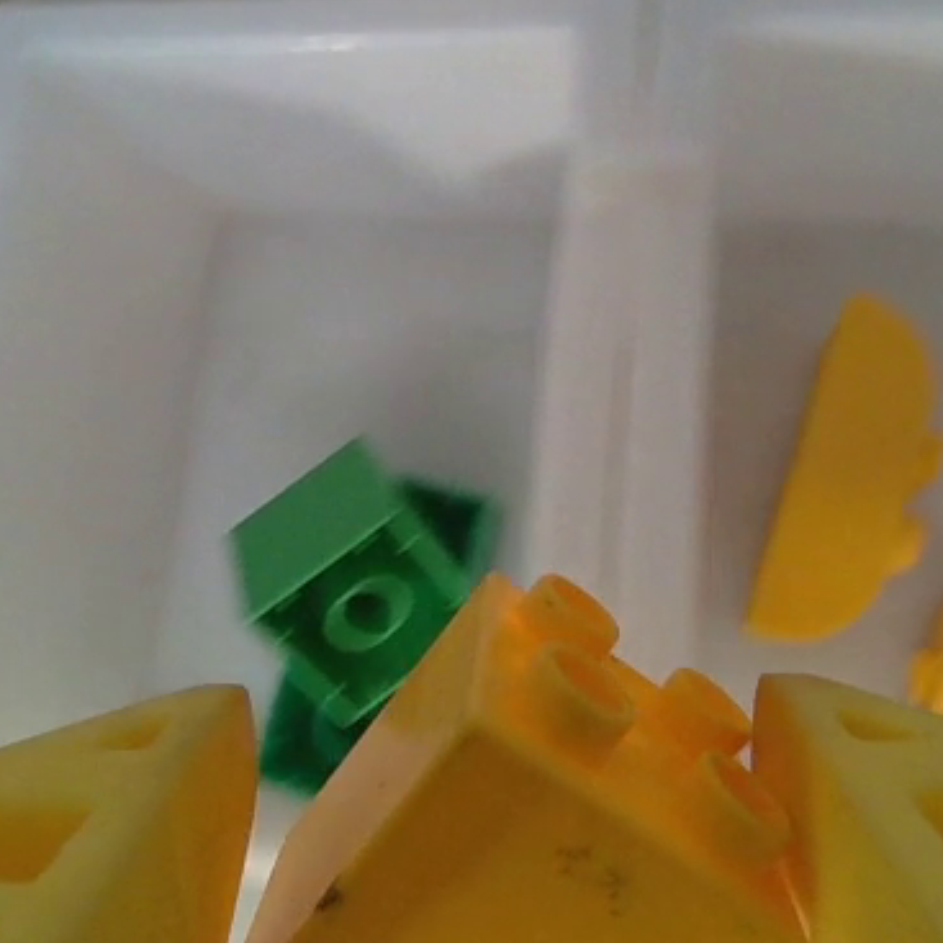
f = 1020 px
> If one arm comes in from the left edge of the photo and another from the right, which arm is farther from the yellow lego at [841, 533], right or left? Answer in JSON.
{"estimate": "left"}
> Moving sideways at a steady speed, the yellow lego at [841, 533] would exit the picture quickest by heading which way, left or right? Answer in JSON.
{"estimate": "right"}
